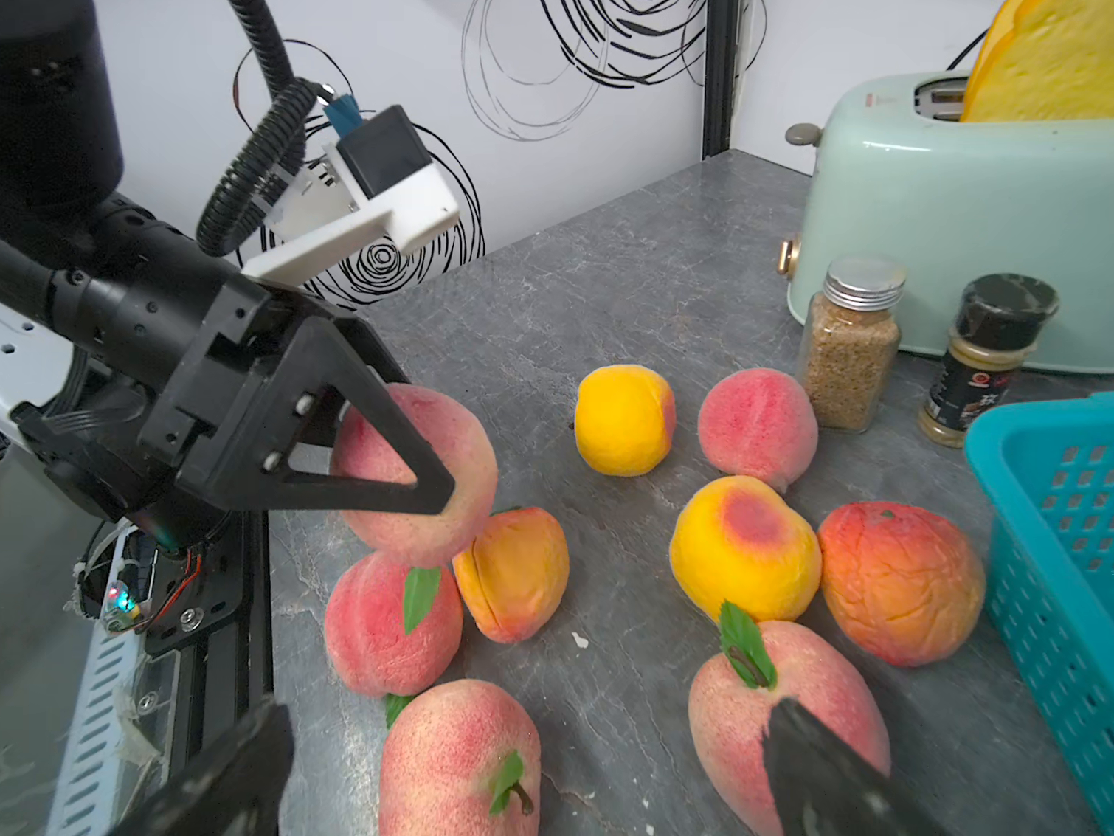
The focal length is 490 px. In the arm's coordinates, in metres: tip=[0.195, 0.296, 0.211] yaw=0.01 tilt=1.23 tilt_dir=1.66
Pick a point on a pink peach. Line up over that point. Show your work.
Pink peach: pixel (756, 409)
Spot straight below the gripper: (617, 807)
Offset right in the image ~ 0.111 m
Offset up in the image ~ 0.176 m
Image right, in the arm's axes = (cos(yaw), sin(yaw)) = (cos(0.01), sin(0.01)) = (1.000, 0.010)
Image up, in the arm's axes = (-sin(yaw), cos(yaw)) = (-0.010, 1.000)
Move = offset right * image right + offset up * image up = 0.111 * (1.000, 0.010) + 0.176 * (-0.010, 1.000) = (0.109, 0.177) m
Target = tip + move = (0.195, 0.296) + (0.109, 0.177) = (0.304, 0.473) m
Length of the move = sqrt(0.109**2 + 0.177**2) = 0.208 m
Lined up before the move (within 0.02 m)? 0.208 >= 0.02, so no
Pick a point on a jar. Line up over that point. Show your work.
Jar: pixel (849, 330)
Spot straight below the gripper: (617, 807)
Offset right in the image ~ 0.177 m
Offset up in the image ~ 0.215 m
Image right, in the arm's axes = (cos(yaw), sin(yaw)) = (cos(0.01), sin(0.01)) = (1.000, 0.010)
Image up, in the arm's axes = (-sin(yaw), cos(yaw)) = (-0.010, 1.000)
Move = offset right * image right + offset up * image up = 0.177 * (1.000, 0.010) + 0.215 * (-0.010, 1.000) = (0.175, 0.217) m
Target = tip + move = (0.195, 0.296) + (0.175, 0.217) = (0.370, 0.513) m
Length of the move = sqrt(0.175**2 + 0.217**2) = 0.279 m
Lined up before the move (within 0.02 m)? 0.279 >= 0.02, so no
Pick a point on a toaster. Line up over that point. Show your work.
Toaster: pixel (1105, 206)
Spot straight below the gripper: (617, 807)
Offset right in the image ~ 0.315 m
Offset up in the image ~ 0.241 m
Image right, in the arm's axes = (cos(yaw), sin(yaw)) = (cos(0.01), sin(0.01)) = (1.000, 0.010)
Image up, in the arm's axes = (-sin(yaw), cos(yaw)) = (-0.010, 1.000)
Move = offset right * image right + offset up * image up = 0.315 * (1.000, 0.010) + 0.241 * (-0.010, 1.000) = (0.313, 0.244) m
Target = tip + move = (0.195, 0.296) + (0.313, 0.244) = (0.508, 0.540) m
Length of the move = sqrt(0.313**2 + 0.244**2) = 0.397 m
Lined up before the move (within 0.02 m)? 0.397 >= 0.02, so no
